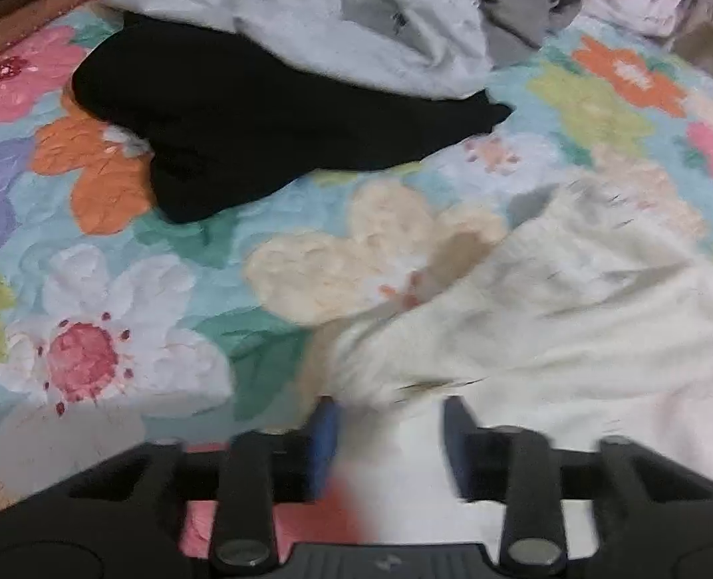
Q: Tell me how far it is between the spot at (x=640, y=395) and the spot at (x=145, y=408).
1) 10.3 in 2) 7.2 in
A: 1
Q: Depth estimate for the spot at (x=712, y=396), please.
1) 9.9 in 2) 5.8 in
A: 1
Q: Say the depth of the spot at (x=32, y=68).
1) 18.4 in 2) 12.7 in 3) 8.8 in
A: 2
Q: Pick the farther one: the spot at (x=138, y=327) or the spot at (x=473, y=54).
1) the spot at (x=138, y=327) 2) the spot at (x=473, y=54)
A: 2
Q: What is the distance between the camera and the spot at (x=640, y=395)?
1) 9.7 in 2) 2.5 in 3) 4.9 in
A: 1
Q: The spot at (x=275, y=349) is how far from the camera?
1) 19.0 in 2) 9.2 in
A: 2
